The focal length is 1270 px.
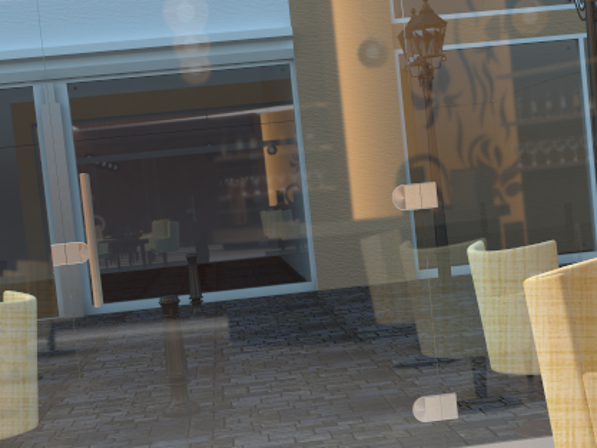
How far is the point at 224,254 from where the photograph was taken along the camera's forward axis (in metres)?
5.85

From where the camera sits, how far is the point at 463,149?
5.91m

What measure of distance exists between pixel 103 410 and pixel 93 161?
113cm

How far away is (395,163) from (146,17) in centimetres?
131

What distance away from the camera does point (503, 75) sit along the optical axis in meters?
5.92

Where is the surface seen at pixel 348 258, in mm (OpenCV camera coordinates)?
(234, 160, 5888)

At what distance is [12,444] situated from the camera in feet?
19.1

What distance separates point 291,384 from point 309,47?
1553 millimetres

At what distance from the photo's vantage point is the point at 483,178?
5921 mm

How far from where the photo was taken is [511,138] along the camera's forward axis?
5.93 meters

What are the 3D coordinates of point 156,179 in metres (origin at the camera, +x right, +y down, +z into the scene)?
(-0.64, -0.20, 5.83)

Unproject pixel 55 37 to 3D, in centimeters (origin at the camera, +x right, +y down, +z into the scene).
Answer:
(-109, -83, 579)

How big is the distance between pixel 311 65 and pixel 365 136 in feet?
1.35

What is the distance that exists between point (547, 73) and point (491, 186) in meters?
0.59

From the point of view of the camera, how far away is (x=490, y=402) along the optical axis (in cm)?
594

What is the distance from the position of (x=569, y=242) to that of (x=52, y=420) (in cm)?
253

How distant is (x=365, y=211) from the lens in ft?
19.3

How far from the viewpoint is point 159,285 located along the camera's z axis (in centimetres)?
584
